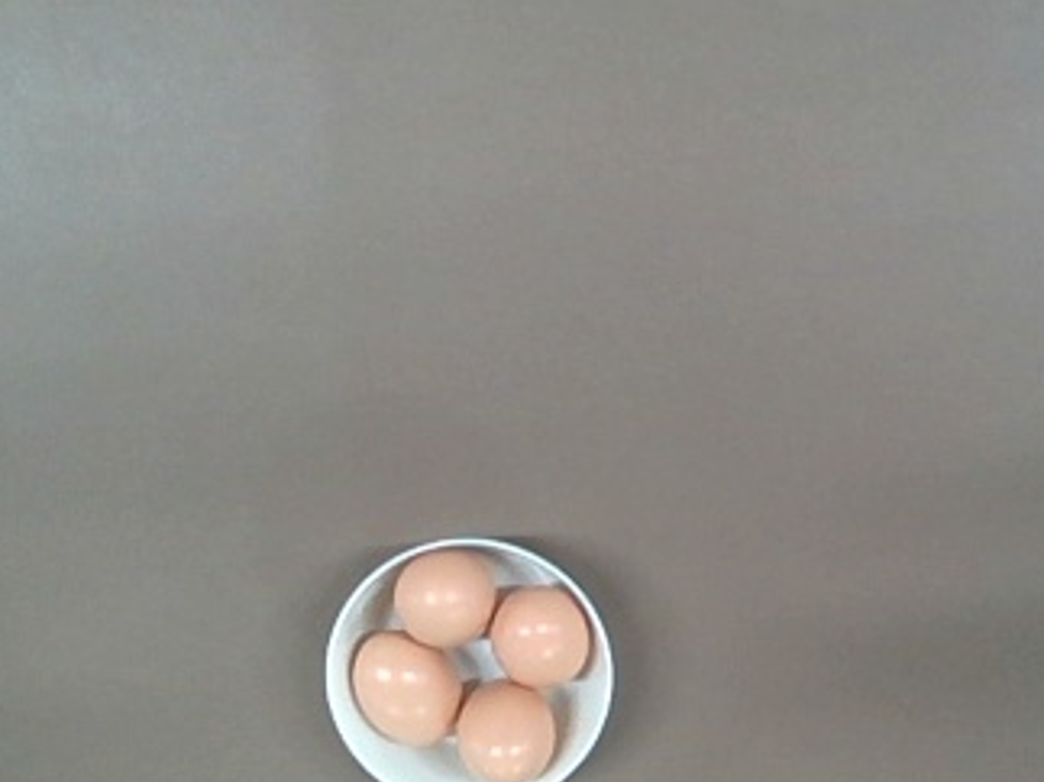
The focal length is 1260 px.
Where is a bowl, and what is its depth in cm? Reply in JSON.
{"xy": [434, 780], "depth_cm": 53.2}
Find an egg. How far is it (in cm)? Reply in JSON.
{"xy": [505, 725], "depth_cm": 51.5}
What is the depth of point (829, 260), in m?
0.543
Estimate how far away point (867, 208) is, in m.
0.541
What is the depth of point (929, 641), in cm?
57.0
